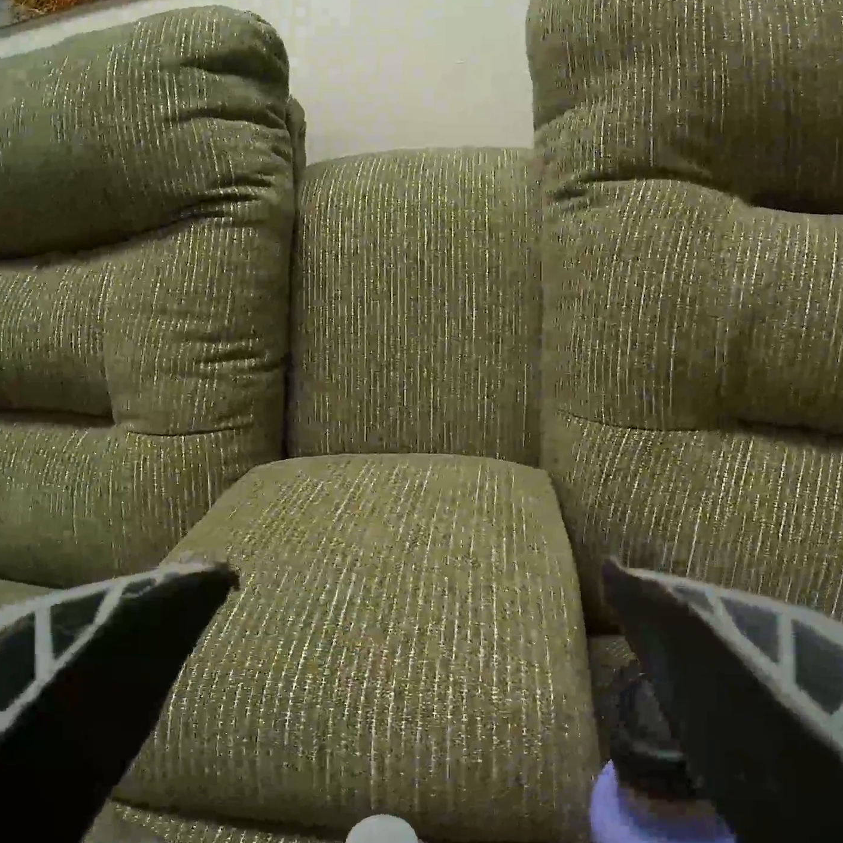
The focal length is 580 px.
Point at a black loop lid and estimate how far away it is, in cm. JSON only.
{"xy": [644, 751], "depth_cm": 17.4}
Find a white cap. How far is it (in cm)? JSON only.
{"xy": [383, 842], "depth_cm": 19.3}
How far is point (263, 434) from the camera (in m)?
0.64
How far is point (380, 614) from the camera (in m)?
0.35
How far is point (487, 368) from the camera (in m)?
0.65
